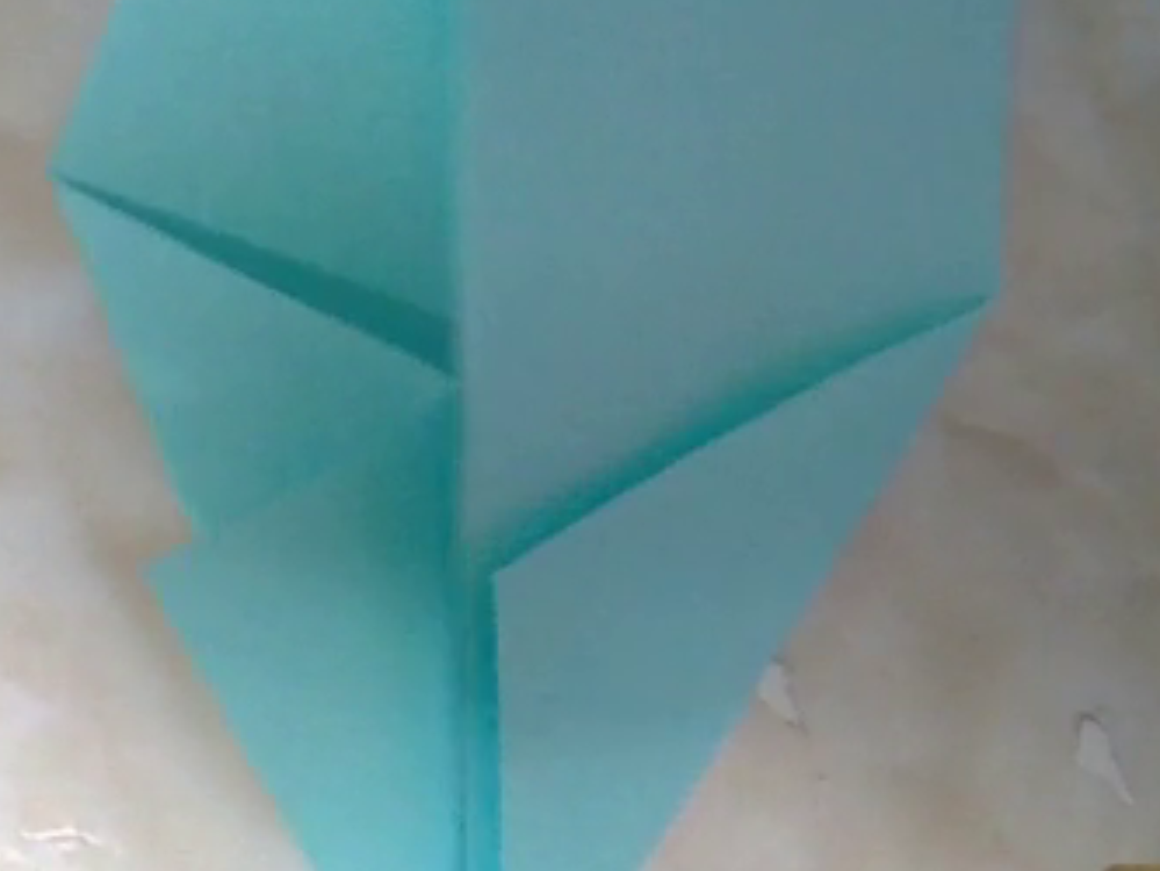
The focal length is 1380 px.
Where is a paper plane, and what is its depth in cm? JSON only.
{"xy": [586, 196], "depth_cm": 17.2}
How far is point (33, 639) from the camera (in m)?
0.17
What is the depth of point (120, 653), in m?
0.17
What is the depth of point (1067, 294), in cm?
19.4
